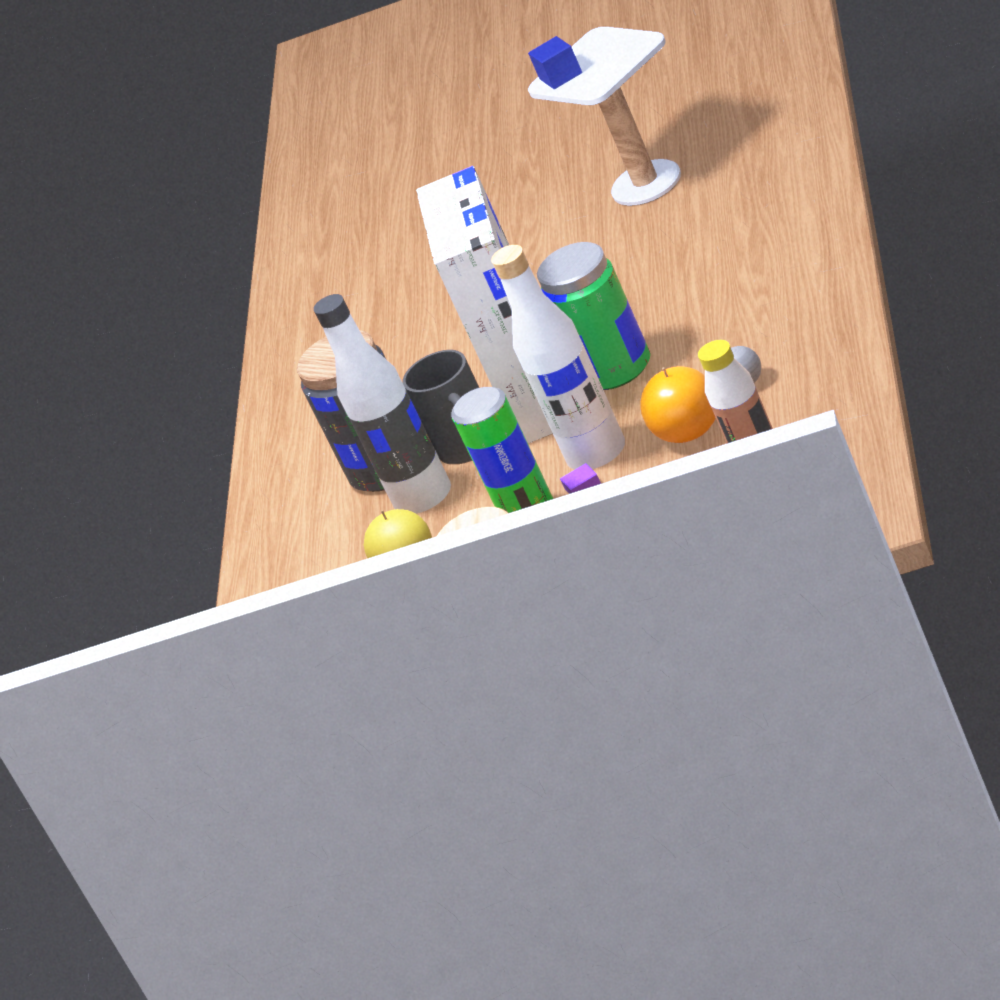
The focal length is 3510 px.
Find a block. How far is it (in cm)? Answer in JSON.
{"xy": [555, 62], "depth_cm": 357.3}
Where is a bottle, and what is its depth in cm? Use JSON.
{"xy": [382, 414], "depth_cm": 328.8}
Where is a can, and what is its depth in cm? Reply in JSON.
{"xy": [500, 450], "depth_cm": 320.8}
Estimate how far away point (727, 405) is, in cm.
315.3
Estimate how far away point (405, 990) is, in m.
2.879
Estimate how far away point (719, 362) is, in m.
3.134
